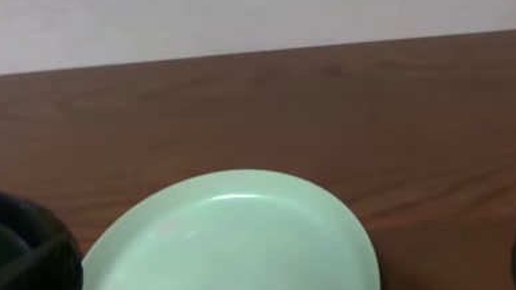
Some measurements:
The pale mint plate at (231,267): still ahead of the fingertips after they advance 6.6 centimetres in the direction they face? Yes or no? Yes.
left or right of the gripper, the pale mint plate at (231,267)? Left.
